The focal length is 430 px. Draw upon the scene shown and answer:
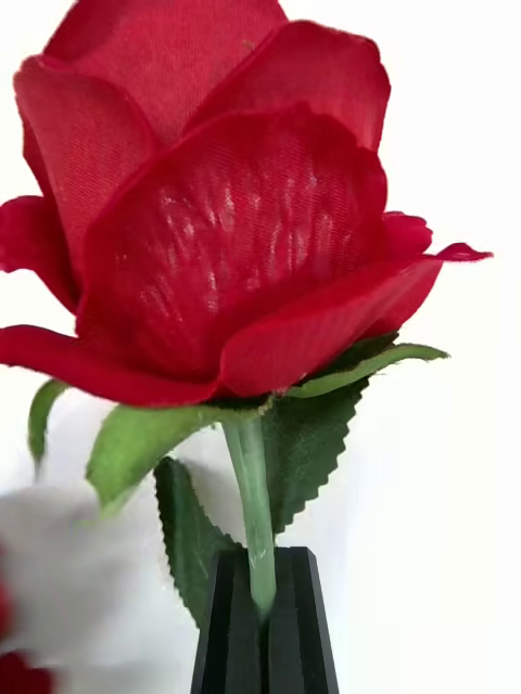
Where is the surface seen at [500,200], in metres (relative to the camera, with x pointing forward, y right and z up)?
(0.133, 0.077, 0.047)

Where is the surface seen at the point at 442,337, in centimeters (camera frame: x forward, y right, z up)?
(12.9, 5.7, 0.3)

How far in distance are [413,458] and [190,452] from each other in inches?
2.61

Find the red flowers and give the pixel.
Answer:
[217,207]

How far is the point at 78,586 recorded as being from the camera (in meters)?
0.126

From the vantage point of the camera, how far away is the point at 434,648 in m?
0.119

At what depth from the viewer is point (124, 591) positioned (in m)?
0.126

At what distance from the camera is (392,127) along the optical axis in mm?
138

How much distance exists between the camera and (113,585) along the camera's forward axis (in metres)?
0.126

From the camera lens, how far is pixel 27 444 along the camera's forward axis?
132 mm

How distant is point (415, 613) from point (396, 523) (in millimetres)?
25

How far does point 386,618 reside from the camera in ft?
0.396

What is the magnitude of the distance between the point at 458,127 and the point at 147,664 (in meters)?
0.191

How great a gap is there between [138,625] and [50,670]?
2.8 centimetres

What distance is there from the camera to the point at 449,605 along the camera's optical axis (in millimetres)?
120
